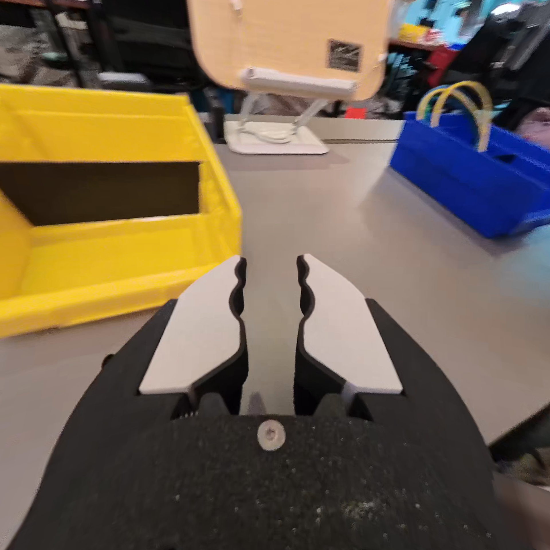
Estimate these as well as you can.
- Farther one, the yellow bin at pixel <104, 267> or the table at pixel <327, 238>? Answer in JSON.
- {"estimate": "table"}
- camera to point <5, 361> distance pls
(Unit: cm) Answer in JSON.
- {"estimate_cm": 18.1}
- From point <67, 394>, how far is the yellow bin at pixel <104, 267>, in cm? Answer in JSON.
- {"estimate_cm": 12.4}
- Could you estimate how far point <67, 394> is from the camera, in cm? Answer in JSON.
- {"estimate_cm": 17.4}
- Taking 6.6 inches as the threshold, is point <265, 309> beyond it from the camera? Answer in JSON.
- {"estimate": true}
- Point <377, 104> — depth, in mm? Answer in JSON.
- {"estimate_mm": 3537}
